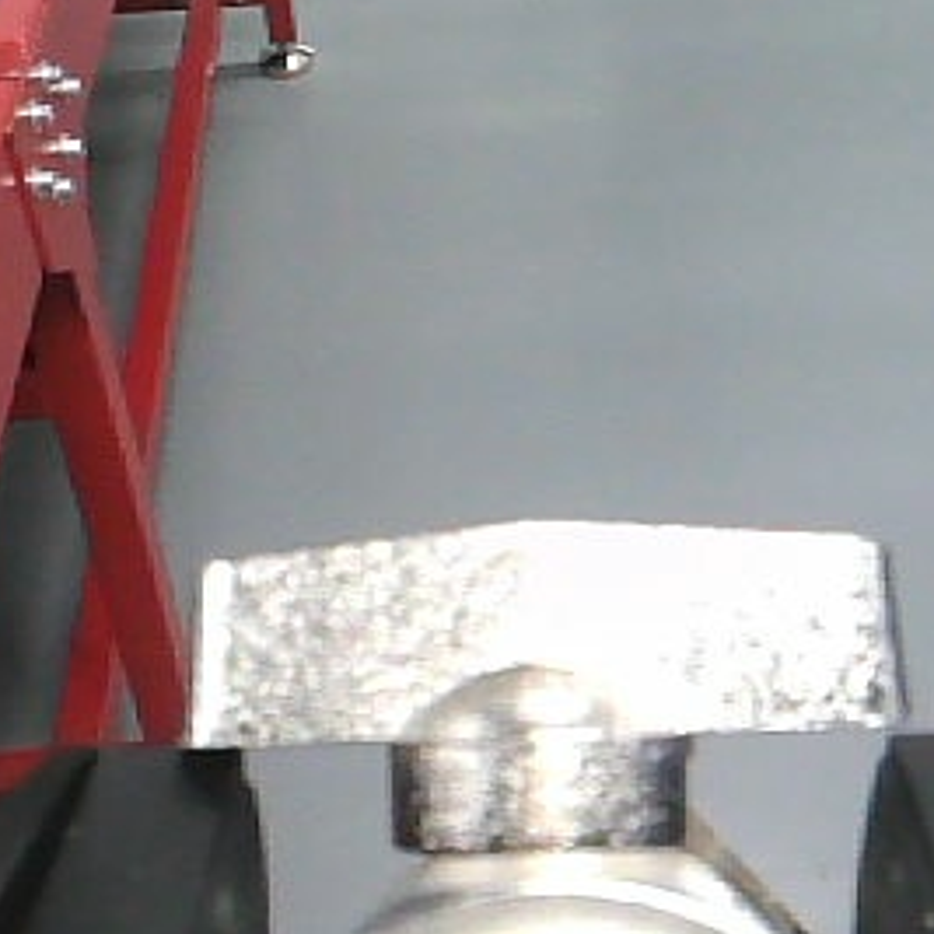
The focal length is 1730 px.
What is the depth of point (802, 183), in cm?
222.9
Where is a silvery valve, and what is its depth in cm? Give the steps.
Location: (540, 662)
Endpoints: (196, 696), (895, 674)
Size in pixels = sqrt((895 - 196)^2 + (696 - 674)^2) = 699 px
Real size: about 4.4 cm
Depth = focal length * real size / size in pixels = 1730 * 4.4 / 699 = 10.9 cm
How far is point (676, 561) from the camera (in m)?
0.110
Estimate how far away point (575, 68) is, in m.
2.494
